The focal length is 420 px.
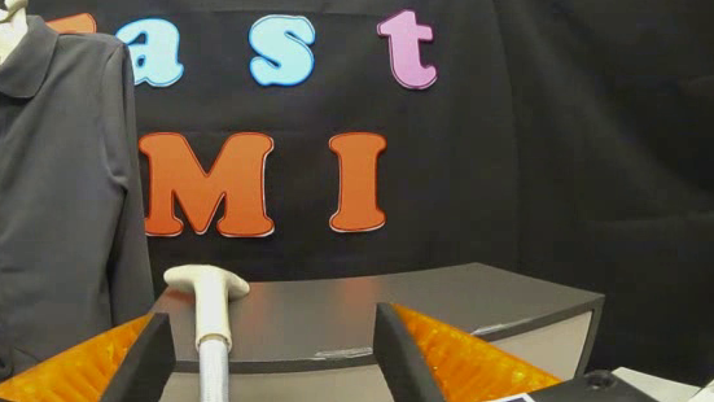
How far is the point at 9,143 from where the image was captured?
40.6 centimetres

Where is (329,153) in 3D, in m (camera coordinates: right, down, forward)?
(-0.080, -0.161, 1.264)

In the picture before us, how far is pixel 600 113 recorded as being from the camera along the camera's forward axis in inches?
44.12

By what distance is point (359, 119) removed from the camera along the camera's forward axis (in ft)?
4.206

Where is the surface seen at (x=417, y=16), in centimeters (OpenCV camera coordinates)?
(23.6, -71.7, 133.7)

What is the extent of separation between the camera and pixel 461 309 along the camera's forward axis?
1.772ft

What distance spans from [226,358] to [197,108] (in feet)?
3.243

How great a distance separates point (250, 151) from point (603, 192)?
1075 millimetres

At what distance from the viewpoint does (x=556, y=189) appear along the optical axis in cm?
130.5

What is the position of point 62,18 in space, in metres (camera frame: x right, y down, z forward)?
(-0.957, -0.674, 1.029)

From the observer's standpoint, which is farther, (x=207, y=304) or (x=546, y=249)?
(x=546, y=249)

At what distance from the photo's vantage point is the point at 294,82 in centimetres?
122.3

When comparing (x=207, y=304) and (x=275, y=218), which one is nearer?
(x=207, y=304)

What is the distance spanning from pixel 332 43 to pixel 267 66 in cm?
22.9

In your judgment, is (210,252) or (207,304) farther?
(210,252)

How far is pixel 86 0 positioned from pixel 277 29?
68.4 cm

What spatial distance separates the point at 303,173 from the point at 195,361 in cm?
92.6

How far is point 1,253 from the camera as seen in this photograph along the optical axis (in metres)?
0.394

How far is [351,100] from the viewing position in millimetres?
1273

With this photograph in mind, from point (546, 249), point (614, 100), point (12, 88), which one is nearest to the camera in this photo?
point (12, 88)

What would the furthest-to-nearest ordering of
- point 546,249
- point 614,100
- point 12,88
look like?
point 546,249
point 614,100
point 12,88

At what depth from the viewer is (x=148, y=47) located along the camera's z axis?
1094mm

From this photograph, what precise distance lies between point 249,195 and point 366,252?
410 millimetres
